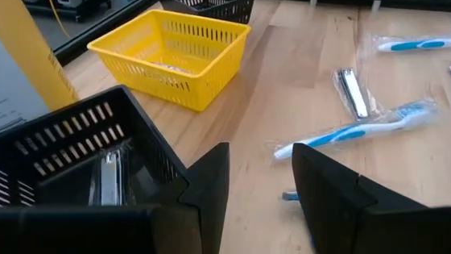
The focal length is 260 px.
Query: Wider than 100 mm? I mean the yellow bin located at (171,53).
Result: yes
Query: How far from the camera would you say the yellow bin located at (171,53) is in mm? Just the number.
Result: 367
